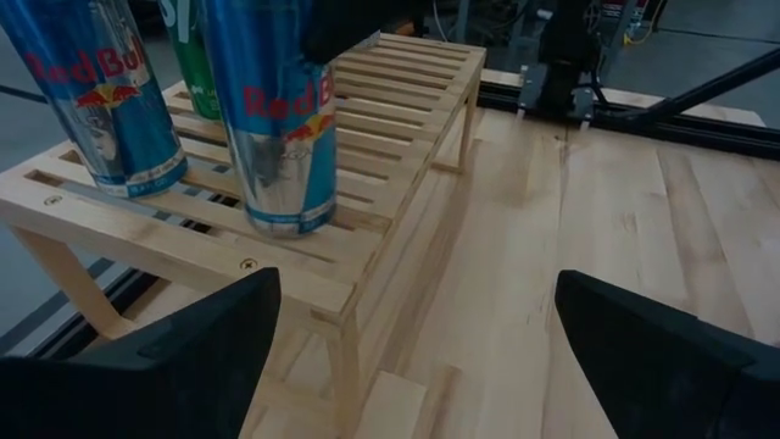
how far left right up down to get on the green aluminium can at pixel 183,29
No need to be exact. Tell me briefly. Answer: Roughly 145 millimetres left and 87 millimetres up.
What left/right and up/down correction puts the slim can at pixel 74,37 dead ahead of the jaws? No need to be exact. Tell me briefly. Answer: 153 millimetres left and 74 millimetres up, roughly.
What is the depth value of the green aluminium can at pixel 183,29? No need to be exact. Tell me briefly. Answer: 251 millimetres.
